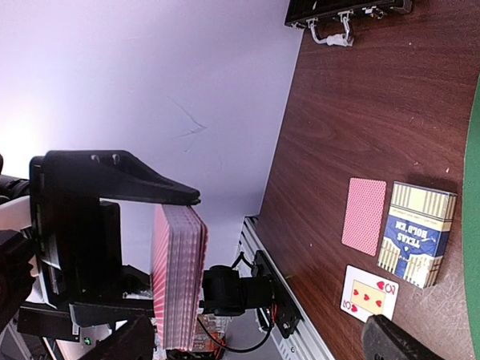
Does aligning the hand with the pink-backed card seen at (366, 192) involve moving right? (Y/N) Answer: Y
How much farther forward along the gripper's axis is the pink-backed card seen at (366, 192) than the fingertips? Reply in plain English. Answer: The remaining forward travel before the fingers are even with the pink-backed card seen at (366, 192) is 22.3 centimetres.
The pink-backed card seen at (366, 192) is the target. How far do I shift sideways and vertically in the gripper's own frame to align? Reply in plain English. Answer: The sideways and vertical offset from the gripper's axis to the pink-backed card seen at (366, 192) is 13.4 centimetres to the right and 4.1 centimetres down.
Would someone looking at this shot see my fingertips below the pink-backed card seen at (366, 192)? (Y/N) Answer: Y.
